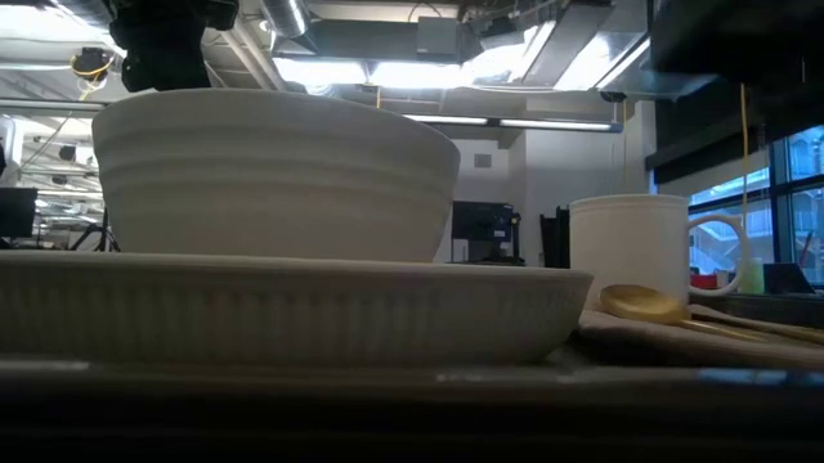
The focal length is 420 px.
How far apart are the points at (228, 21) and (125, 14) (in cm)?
9.8
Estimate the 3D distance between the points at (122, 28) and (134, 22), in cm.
1.2
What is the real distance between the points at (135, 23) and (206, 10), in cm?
6.3
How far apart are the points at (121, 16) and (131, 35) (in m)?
0.033
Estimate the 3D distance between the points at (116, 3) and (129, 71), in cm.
8.1
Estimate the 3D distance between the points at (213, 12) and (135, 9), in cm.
7.5
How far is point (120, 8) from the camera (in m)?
0.336
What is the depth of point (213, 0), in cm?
38.9
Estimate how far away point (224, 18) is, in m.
0.418
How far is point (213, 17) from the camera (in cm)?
41.2
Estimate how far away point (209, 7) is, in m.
0.396
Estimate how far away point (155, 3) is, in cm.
33.9
